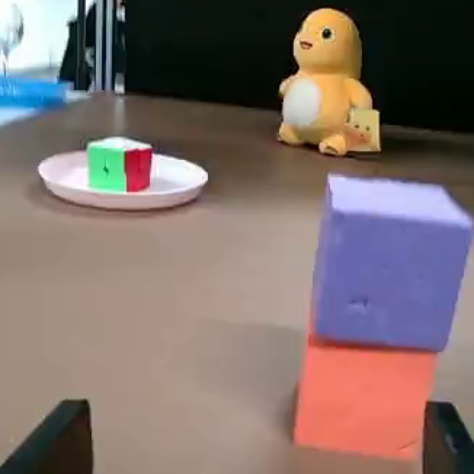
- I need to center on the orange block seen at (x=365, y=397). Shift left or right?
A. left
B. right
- B
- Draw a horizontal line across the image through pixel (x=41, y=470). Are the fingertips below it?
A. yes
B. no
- B
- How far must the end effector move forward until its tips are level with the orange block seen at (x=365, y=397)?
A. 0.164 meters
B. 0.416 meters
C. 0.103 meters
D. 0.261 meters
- C
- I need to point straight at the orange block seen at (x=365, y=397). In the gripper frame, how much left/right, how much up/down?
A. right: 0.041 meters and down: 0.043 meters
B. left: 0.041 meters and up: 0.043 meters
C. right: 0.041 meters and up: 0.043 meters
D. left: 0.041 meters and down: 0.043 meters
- A
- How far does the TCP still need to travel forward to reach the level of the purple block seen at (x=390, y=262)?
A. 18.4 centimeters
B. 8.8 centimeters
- B
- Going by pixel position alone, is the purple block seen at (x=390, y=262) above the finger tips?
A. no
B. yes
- B
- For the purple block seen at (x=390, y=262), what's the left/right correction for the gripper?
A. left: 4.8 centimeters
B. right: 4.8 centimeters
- B
